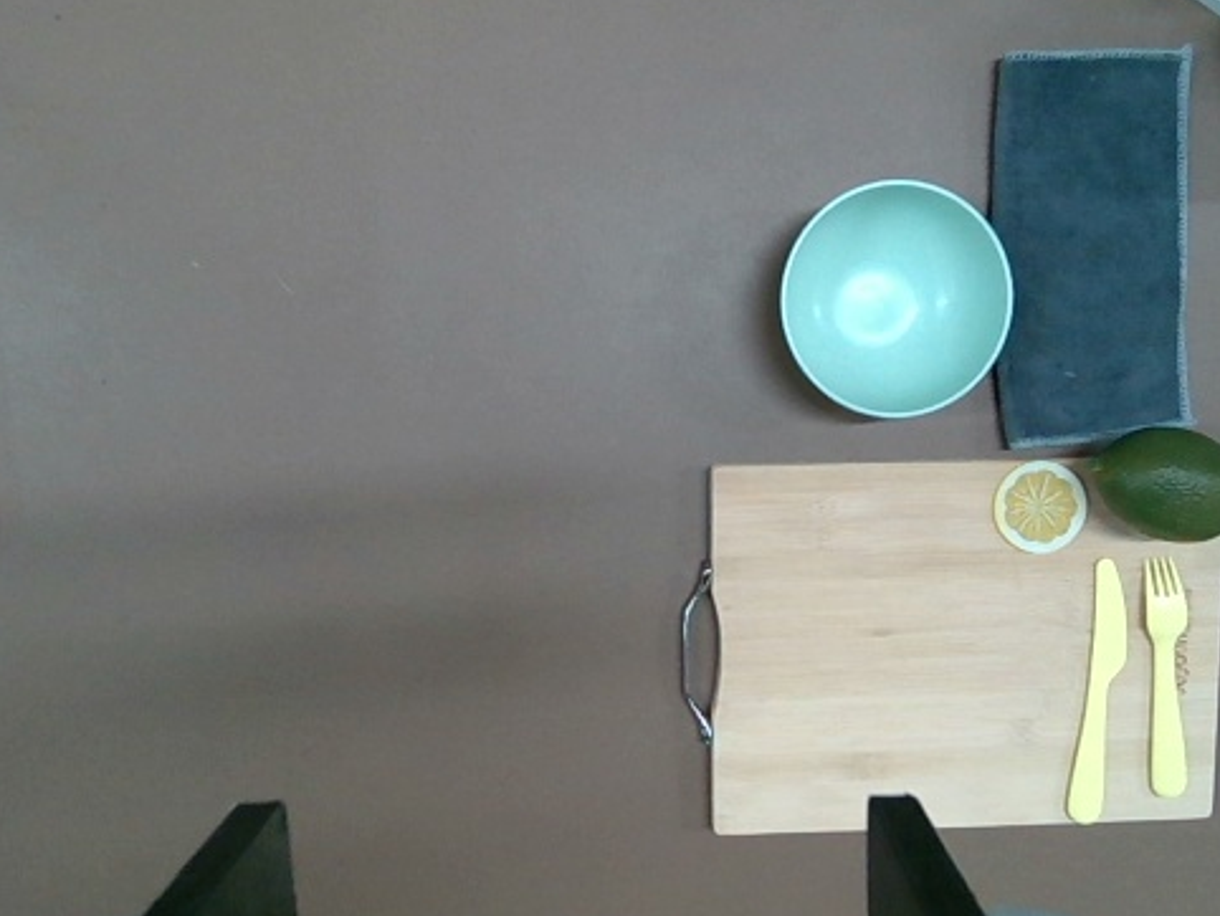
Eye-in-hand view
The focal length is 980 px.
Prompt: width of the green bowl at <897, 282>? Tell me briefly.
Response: Around 0.133 m across.

